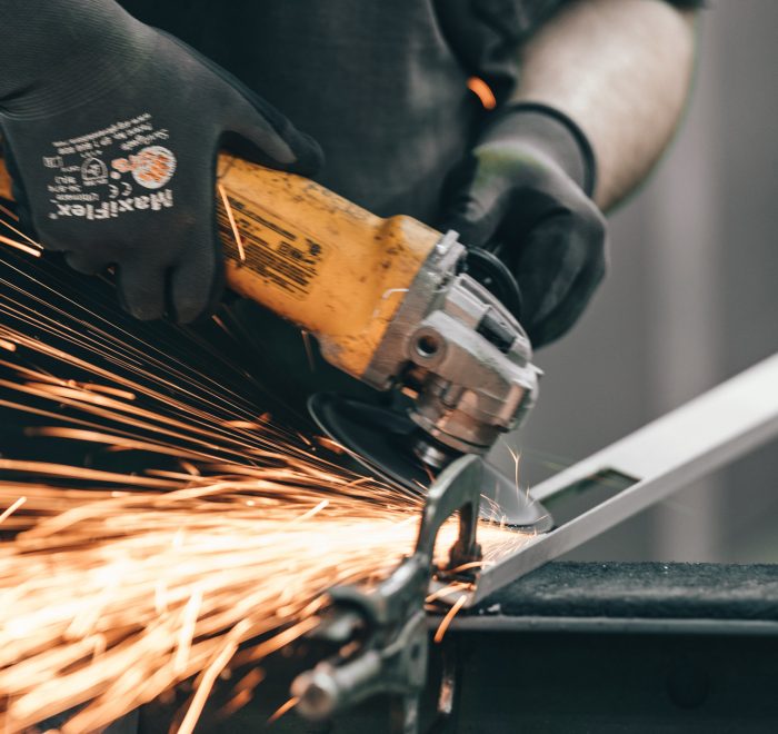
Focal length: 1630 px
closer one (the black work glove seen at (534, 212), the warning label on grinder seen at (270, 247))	warning label on grinder
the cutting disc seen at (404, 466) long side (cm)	13
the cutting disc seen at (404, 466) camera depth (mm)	776
